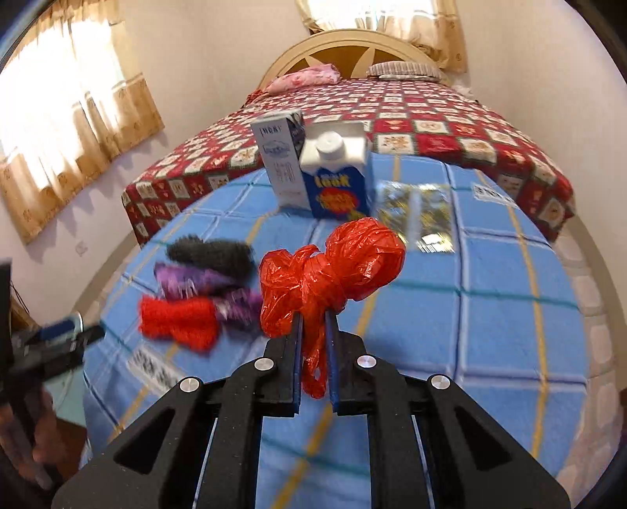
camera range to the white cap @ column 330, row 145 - 0.236m
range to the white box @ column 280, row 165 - 0.291m
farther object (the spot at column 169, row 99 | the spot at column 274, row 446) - the spot at column 169, row 99
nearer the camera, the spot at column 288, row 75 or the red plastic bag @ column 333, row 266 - the red plastic bag @ column 333, row 266
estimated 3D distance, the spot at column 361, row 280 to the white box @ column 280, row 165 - 0.230m
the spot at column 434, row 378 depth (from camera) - 0.062m
